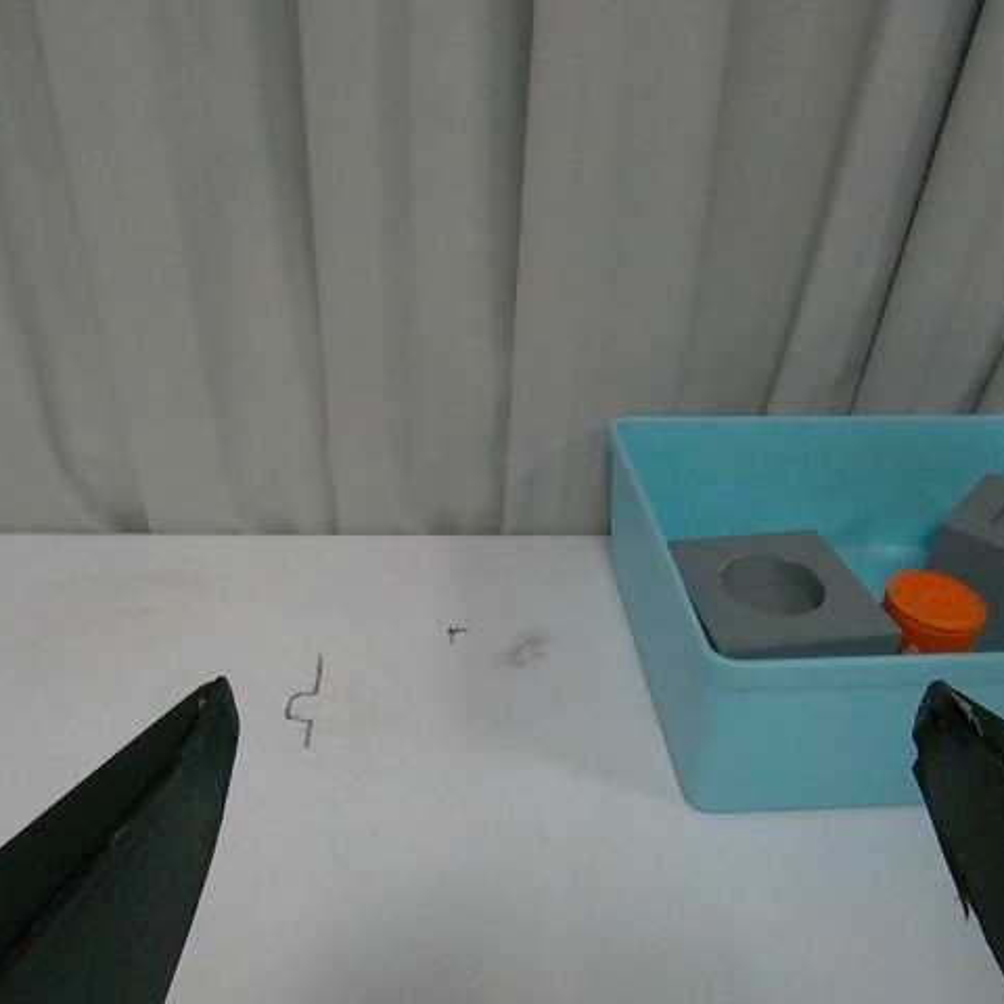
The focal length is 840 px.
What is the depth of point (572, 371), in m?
0.514
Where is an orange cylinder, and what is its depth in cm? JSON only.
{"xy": [936, 611], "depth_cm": 40.1}
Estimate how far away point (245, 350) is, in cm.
51.0
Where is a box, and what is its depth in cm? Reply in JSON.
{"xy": [764, 733], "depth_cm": 36.2}
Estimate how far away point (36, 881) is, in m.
0.067
